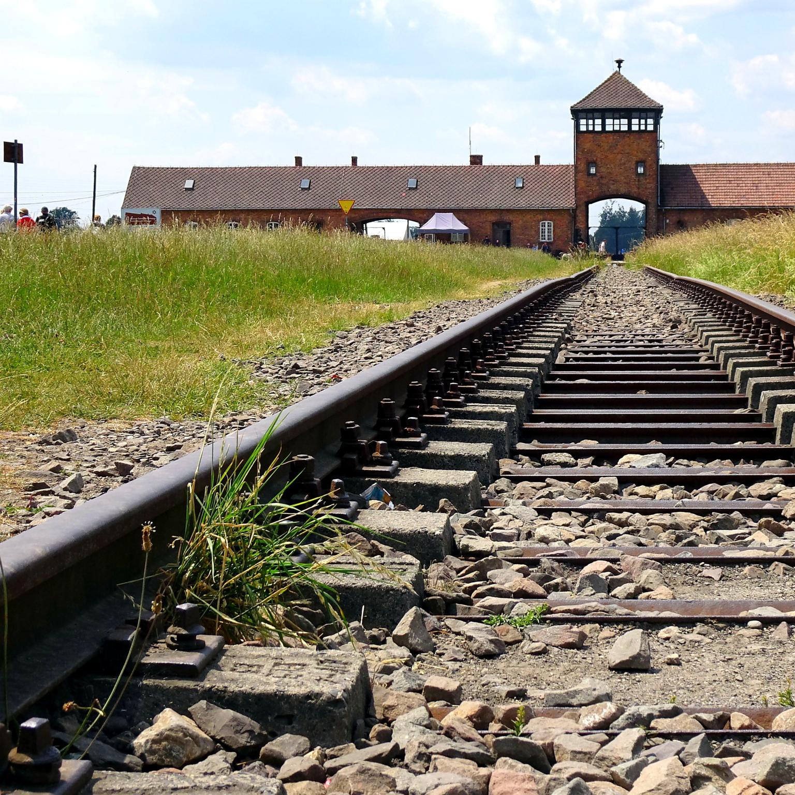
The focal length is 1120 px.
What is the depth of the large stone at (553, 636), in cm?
283.0
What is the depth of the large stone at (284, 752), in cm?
201.2
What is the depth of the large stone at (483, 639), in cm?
277.8
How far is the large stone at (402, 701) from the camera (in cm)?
230.7
